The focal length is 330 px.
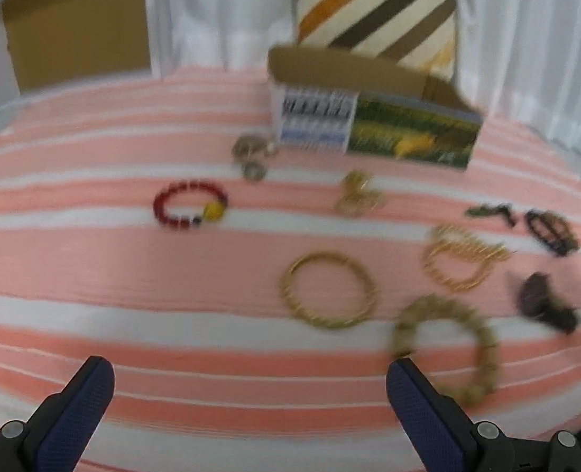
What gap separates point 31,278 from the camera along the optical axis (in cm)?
20.3

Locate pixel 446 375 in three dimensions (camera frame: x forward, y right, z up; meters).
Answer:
(0.188, 0.108, -0.090)

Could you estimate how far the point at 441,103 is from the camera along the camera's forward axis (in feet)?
1.57

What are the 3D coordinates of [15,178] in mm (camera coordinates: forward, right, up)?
(308, -351, 86)

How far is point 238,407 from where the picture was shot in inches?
6.36

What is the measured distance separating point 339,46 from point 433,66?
0.739 feet

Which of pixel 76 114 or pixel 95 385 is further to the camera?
pixel 76 114

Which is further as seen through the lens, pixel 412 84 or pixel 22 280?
pixel 412 84

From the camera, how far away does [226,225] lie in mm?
273

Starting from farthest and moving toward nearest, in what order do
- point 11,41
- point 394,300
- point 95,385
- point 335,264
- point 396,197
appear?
1. point 11,41
2. point 396,197
3. point 335,264
4. point 394,300
5. point 95,385

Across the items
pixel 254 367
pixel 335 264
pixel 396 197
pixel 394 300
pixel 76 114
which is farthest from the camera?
pixel 76 114

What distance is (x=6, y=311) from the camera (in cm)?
17.6

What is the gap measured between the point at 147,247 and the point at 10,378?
0.490ft

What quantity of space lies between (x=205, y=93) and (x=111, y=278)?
1.388 ft

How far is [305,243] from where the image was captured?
26.7 centimetres

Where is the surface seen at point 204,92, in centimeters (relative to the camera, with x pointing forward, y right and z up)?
(53.2, -14.5, 26.1)

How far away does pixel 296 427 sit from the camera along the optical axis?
0.16 m

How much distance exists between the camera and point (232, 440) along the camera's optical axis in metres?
0.15

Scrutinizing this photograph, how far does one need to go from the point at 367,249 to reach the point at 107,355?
21.4cm

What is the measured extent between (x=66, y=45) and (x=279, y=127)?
2.129 feet

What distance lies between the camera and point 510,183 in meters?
0.43

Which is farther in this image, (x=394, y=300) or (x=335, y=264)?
(x=335, y=264)

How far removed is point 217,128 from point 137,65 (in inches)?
16.39
